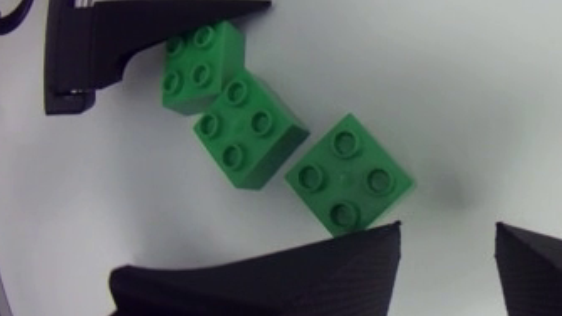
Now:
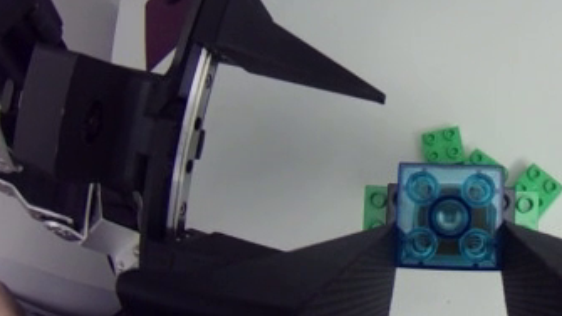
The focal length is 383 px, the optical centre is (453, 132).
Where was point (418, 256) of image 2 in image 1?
moved
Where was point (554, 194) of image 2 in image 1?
[383, 196]
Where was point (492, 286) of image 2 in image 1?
out of view
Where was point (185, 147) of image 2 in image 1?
moved
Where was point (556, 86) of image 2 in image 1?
out of view
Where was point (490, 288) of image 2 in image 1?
out of view
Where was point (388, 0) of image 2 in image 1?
out of view
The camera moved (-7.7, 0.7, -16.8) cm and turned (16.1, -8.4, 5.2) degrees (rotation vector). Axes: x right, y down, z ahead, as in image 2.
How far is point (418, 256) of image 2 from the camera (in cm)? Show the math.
Same point in image 1: it moved, so can't triangulate
Depth by eye ≈ 10.5 cm
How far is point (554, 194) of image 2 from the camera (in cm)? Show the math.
Same point in image 1: (383, 196)
Lens distortion: small
Corrected for the turn = (383, 196) rotated by (-16.1, 8.4, -5.2) degrees = (448, 318)
Shift in y = 318 − 194 = 124 px
Pixels from centre = 318 − 132 = 186 px
Depth = (focal length × move down − pixels from centre × move ahead) ÷ shift = (383 × 0.7 − 186 × (-16.8)) ÷ 124 = (268.1 − (-3124.8)) ÷ 124 = 3392.9 ÷ 124 = 27.4 cm
